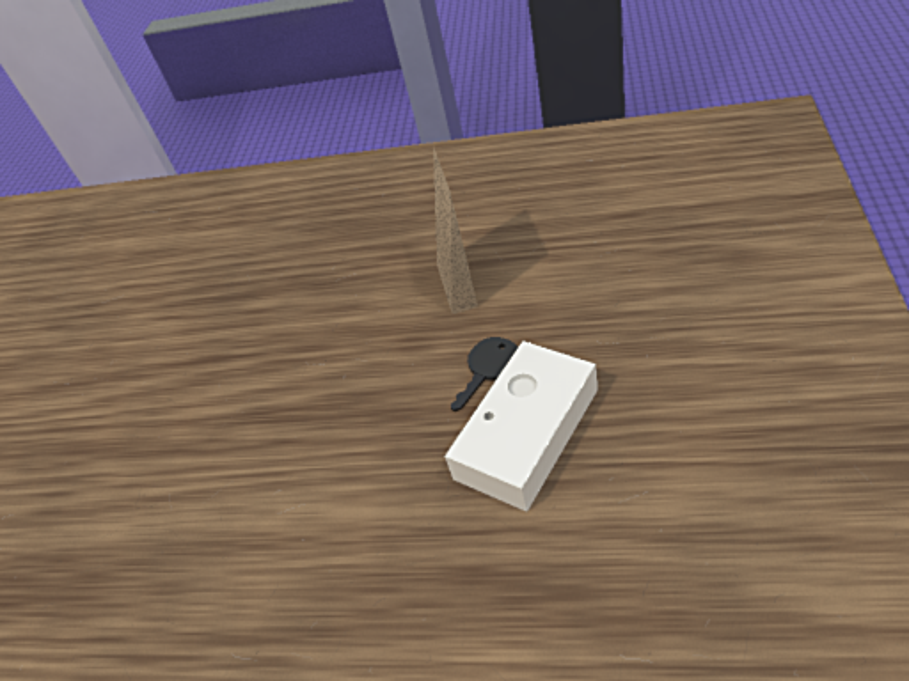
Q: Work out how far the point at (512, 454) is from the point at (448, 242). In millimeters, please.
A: 132
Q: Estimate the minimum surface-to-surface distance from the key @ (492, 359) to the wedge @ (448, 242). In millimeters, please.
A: 29
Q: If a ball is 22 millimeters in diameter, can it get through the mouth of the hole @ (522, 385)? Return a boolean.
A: False
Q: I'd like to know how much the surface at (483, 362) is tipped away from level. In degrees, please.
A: 1
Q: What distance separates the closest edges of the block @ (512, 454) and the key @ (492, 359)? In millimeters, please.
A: 5
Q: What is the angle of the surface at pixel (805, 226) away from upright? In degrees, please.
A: 90
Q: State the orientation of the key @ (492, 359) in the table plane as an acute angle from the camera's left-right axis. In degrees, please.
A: 54
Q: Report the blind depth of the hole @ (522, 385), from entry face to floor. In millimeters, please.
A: 4
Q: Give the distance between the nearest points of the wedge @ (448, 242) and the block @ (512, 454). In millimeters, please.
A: 57
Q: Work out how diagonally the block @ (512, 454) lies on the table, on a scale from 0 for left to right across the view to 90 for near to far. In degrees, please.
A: 58
